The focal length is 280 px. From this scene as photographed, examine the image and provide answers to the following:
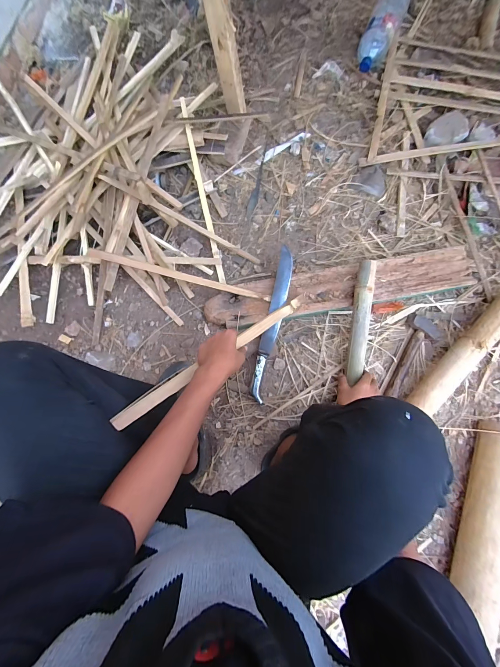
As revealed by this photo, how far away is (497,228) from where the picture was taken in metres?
0.76

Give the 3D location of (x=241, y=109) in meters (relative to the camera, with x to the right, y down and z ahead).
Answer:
(-0.023, -0.611, 0.747)

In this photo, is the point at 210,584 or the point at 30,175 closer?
the point at 210,584

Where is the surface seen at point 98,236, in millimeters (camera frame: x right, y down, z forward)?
(-407, -262, 741)

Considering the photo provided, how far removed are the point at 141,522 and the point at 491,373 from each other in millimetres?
861

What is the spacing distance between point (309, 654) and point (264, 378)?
0.55 meters

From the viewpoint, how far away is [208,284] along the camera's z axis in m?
0.73

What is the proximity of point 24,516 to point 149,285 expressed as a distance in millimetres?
567

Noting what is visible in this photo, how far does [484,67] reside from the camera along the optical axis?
2.804 feet

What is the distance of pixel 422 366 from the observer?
72.8 centimetres

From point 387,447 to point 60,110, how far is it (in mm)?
970

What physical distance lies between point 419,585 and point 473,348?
54.6 centimetres

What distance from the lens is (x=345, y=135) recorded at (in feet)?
2.72

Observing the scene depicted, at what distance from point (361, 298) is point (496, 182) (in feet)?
1.93

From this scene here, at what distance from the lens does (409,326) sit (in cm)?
74.3

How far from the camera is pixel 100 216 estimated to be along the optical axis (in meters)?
0.73

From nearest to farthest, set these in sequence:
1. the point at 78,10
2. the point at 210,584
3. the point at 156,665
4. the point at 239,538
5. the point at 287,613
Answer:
the point at 156,665 → the point at 287,613 → the point at 210,584 → the point at 239,538 → the point at 78,10

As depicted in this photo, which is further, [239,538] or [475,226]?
[475,226]

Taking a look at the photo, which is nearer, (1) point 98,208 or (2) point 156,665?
(2) point 156,665

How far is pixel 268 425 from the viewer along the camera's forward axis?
721 millimetres

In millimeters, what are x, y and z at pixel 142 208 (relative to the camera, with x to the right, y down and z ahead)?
(-315, -363, 802)

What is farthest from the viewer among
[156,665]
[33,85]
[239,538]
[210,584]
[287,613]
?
[33,85]

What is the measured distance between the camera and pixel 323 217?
790 mm
